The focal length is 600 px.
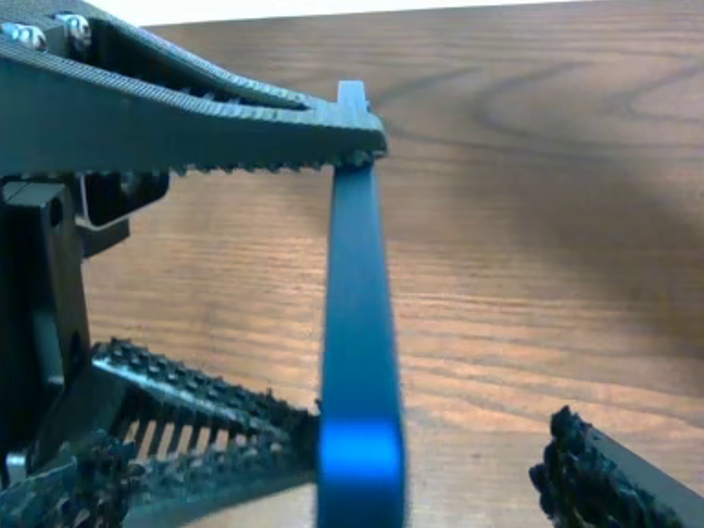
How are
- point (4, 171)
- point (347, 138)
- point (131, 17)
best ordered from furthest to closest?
point (131, 17)
point (347, 138)
point (4, 171)

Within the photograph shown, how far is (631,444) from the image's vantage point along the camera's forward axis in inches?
15.23

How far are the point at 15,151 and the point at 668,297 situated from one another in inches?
16.80

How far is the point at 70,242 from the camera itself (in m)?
0.154

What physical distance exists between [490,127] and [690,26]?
0.183 metres

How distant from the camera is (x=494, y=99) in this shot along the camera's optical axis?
1.592ft

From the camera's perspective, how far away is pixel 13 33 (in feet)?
0.296

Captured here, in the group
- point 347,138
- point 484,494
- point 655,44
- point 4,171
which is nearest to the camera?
point 4,171

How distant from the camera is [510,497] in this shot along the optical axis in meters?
0.383

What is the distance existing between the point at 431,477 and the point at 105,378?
0.280m

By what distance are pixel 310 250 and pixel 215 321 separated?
90mm

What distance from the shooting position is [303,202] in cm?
47.0

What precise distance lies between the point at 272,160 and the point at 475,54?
44.4 centimetres

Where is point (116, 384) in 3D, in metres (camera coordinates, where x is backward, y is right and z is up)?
(-0.162, -0.066, -0.034)

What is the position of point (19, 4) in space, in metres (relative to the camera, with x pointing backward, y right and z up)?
(-0.104, -0.060, 0.047)

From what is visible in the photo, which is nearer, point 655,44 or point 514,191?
point 514,191

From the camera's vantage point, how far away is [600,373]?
404 millimetres

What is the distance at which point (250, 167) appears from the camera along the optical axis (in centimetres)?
10.4

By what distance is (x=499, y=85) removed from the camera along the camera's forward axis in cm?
48.9

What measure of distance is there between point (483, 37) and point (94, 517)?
1.665 feet

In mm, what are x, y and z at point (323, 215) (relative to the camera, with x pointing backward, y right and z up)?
(-465, -23, 38)

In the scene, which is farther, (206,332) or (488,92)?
(488,92)

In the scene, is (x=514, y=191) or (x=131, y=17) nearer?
(x=514, y=191)
